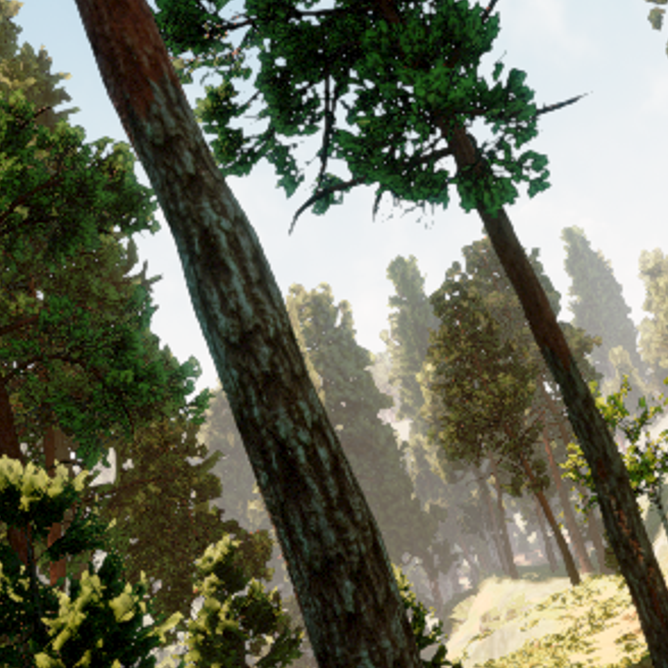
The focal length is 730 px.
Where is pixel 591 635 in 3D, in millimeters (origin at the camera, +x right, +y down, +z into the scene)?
(9013, 10474, 24007)

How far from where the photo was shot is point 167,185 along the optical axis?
6037mm

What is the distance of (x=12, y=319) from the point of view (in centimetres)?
3638

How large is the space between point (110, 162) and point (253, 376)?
710 inches

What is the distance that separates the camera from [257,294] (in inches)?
224

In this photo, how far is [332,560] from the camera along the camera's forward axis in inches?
205

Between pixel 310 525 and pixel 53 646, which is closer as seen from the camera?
pixel 310 525

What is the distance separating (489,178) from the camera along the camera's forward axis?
1118cm

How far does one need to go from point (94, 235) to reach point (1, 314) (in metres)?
14.1

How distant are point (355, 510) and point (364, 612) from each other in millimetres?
717

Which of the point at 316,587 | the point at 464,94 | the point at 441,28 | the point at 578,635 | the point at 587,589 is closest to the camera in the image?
the point at 316,587

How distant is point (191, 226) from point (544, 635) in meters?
28.5

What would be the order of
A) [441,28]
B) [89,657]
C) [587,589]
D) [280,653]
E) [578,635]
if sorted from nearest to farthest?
1. [89,657]
2. [441,28]
3. [578,635]
4. [280,653]
5. [587,589]

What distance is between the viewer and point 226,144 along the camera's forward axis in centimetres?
1576

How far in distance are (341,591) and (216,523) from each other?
135 ft

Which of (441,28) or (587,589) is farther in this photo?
(587,589)

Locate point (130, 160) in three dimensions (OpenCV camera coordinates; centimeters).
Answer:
(-591, -519, 2306)

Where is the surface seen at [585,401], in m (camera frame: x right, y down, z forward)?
(4.33, 1.16, 11.93)

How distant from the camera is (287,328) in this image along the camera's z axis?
576cm

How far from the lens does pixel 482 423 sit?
4914 centimetres

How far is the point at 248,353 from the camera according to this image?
18.1 ft

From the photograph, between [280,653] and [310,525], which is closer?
[310,525]

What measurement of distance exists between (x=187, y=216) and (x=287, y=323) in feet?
3.76
